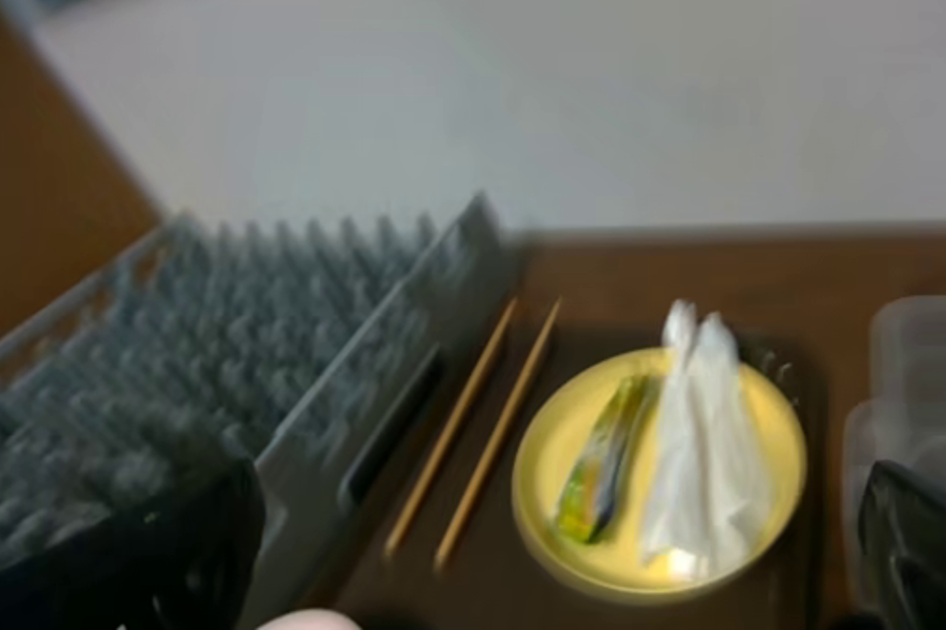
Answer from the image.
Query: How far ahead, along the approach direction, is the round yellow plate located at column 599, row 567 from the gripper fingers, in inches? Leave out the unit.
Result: 7.4
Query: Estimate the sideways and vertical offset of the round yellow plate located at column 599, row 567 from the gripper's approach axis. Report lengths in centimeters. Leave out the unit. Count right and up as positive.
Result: 2.6, -22.7
